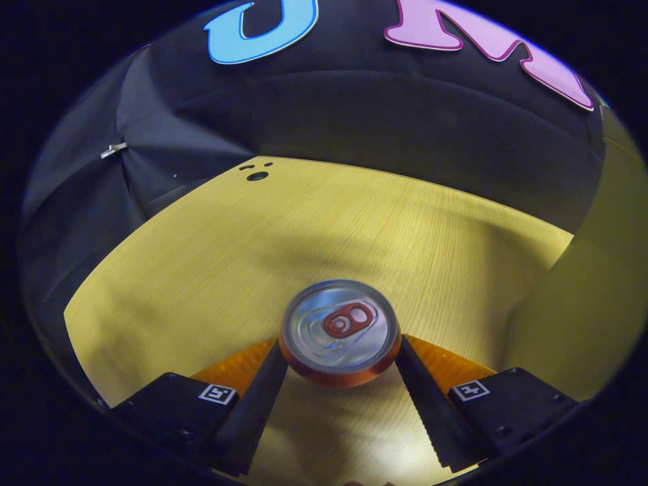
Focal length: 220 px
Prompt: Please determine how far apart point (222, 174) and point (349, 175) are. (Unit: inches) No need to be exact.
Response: approx. 15 inches

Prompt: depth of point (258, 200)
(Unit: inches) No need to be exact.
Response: approx. 16 inches

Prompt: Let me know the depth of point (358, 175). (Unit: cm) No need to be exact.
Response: approx. 46 centimetres

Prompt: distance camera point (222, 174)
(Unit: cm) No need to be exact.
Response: approx. 57 centimetres

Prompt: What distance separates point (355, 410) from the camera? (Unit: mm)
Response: approx. 133 millimetres

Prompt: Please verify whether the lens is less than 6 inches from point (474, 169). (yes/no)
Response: no

